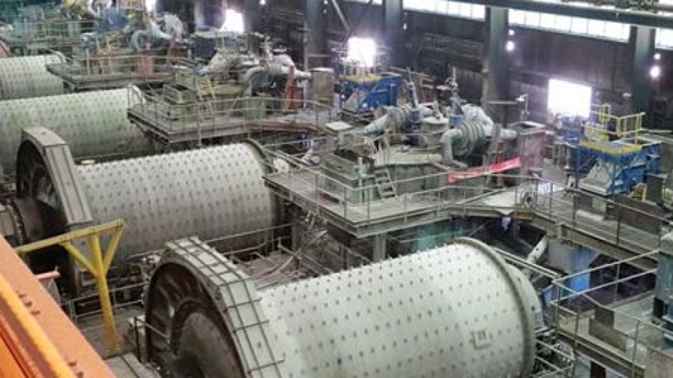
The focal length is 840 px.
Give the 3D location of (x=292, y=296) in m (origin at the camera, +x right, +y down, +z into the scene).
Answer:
(-0.61, 1.49, 11.67)

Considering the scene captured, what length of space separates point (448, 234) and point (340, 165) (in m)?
2.84

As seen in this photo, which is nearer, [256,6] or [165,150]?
[165,150]

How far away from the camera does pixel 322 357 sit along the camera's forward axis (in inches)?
443

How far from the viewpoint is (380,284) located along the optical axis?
1236 cm

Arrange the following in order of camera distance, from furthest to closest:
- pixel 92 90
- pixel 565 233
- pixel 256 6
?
pixel 256 6
pixel 92 90
pixel 565 233

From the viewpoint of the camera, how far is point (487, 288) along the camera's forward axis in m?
13.1

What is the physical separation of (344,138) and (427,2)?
1672 centimetres

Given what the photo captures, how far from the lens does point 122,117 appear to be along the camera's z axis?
25084 mm

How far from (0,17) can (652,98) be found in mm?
37174

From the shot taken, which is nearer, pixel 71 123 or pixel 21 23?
pixel 71 123

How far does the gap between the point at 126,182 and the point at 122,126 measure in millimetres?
7498

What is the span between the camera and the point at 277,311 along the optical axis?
11.4 m

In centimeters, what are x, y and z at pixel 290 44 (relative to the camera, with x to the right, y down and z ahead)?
(-241, -771, 4513)

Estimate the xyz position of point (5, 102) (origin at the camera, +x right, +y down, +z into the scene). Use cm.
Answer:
(-926, -241, 2405)

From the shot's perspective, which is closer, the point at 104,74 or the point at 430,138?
the point at 430,138

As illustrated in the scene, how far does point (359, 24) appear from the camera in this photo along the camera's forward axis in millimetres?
39451

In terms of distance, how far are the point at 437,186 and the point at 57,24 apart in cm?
2589

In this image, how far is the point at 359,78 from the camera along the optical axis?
2531cm

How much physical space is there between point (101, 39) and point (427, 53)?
1315cm

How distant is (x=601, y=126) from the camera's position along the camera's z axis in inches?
691

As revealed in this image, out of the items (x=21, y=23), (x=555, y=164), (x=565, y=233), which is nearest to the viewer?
(x=565, y=233)

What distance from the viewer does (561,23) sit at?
29.4 meters
